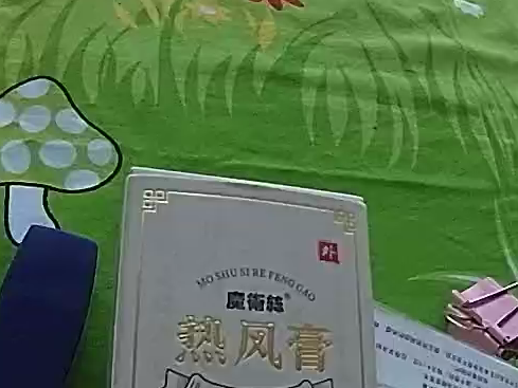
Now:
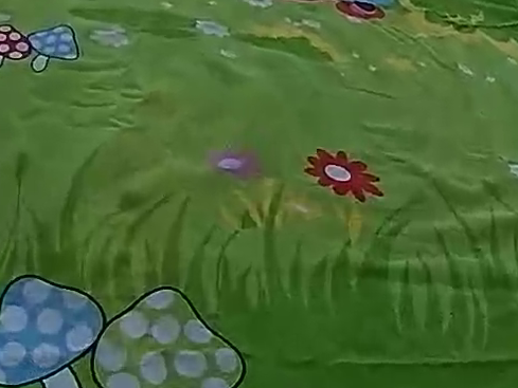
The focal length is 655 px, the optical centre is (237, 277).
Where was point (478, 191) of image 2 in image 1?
[415, 17]
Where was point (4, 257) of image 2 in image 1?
out of view
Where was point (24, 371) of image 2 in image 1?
out of view
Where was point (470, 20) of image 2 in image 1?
out of view
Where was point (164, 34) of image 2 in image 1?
out of view
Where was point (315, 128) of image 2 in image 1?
out of view
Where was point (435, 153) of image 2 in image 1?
out of view
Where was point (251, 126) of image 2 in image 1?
out of view
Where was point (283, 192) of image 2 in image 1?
out of view
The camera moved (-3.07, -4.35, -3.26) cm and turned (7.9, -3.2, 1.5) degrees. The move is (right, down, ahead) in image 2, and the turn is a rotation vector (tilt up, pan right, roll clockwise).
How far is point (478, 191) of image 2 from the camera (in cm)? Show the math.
Same point in image 1: (415, 17)
Lens distortion: too large to triangulate
Depth by eye ≈ 34.7 cm
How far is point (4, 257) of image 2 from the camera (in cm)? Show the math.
Same point in image 1: out of view, so can't triangulate
Depth by eye ≈ 25.7 cm
